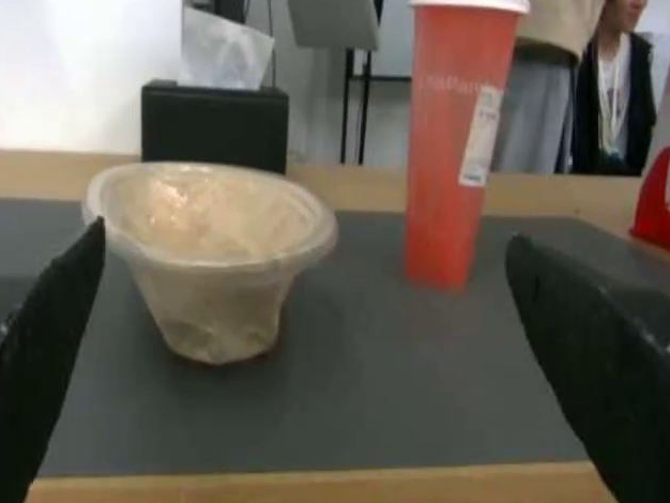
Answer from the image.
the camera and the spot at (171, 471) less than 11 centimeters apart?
No
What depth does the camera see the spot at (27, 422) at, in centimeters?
Roughly 8.7 centimeters from the viewpoint.
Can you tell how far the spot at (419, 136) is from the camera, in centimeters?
Close to 43.6 centimeters.
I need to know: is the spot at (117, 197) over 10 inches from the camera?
Yes
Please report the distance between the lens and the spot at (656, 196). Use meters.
0.636 meters or so.
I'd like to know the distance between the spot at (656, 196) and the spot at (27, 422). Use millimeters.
Close to 690 millimeters.
